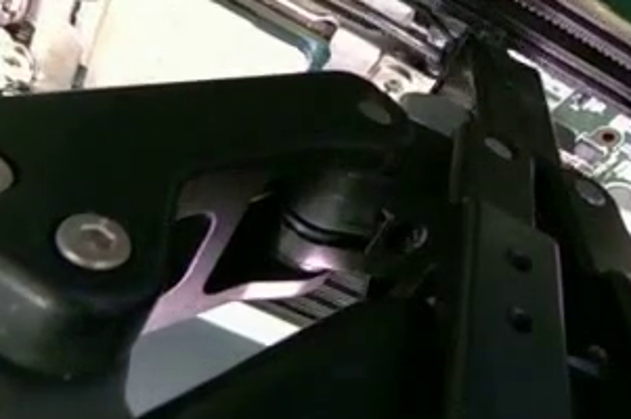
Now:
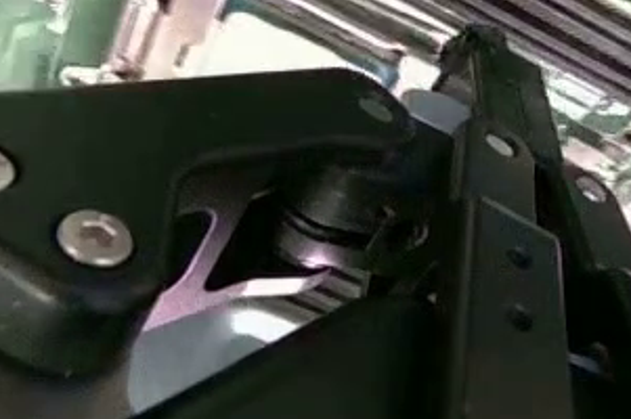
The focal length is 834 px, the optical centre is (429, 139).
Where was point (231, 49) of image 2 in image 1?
[132, 8]
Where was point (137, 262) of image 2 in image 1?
on the gripper
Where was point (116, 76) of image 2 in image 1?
[3, 31]
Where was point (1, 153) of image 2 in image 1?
on the gripper
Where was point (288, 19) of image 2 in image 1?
out of view
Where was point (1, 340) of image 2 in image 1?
on the gripper
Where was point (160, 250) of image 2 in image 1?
on the gripper
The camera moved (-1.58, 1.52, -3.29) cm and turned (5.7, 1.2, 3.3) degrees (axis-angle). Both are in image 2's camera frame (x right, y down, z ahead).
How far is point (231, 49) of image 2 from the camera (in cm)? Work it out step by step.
In image 1: (132, 8)
Lens distortion: small
With the camera's turn undone = (132, 8) rotated by (-5.7, -1.2, -3.3) degrees = (110, 109)
Disparity in x = 110 - 231 = -121 px
Pixels from centre = 110 - 429 = -319 px
Depth = (focal length * move right - pixels from centre * move ahead) / disparity = (834 * (-1.58) - (-319) * (-3.29)) / (-121) = (-1317.72 - 1049.51) / (-121) = -2367.23 / (-121) = 19.6 cm
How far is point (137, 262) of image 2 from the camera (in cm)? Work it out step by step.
In image 1: it moves with the camera, so can't triangulate
Depth by eye: about 7.6 cm
